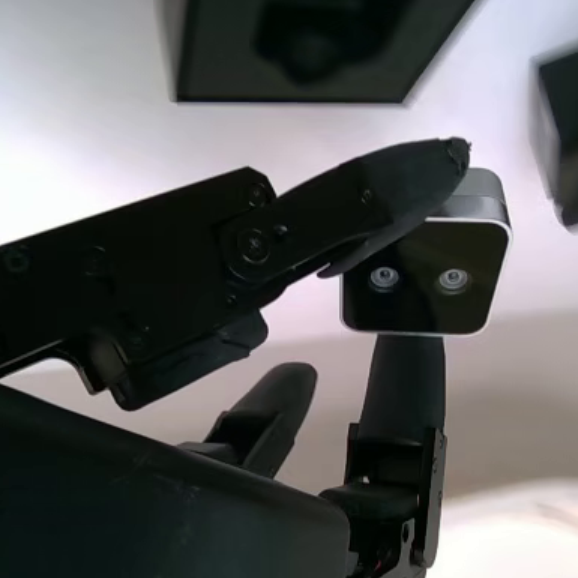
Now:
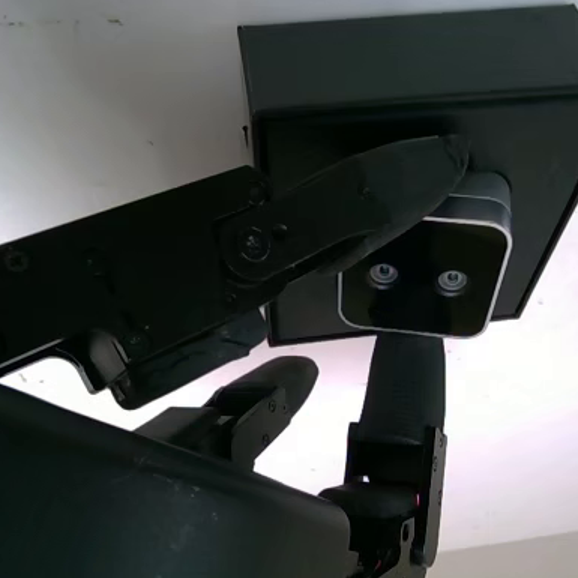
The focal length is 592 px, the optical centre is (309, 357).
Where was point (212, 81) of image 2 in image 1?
out of view
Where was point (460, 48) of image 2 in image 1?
out of view
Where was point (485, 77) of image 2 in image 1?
out of view
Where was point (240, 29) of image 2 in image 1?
out of view
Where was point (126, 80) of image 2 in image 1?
out of view
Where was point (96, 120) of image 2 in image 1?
out of view
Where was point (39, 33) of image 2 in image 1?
out of view
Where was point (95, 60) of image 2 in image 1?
out of view
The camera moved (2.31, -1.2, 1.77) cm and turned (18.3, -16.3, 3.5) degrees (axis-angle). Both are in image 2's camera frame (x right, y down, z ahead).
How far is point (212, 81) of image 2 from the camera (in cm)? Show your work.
Match in image 1: out of view, so can't triangulate
Depth ≈ 15.4 cm
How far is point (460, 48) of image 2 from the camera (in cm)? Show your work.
Match in image 1: out of view, so can't triangulate
Depth ≈ 13.7 cm
